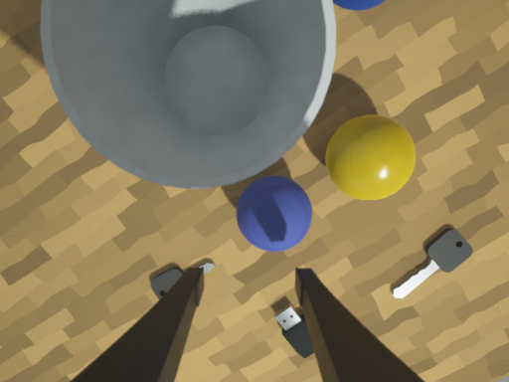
[INFO] fingertip plane to pixel x=337, y=54: 5.6 cm.
[INFO] fingers to the key at x=171, y=278 forward along the gripper's pointing direction: 5.2 cm.
[INFO] left or right from the fingertips to the ball at x=370, y=157: Right.
[INFO] alignment offset from the gripper's centerline to the key at x=171, y=278: Left: 4.7 cm; down: 2.6 cm.
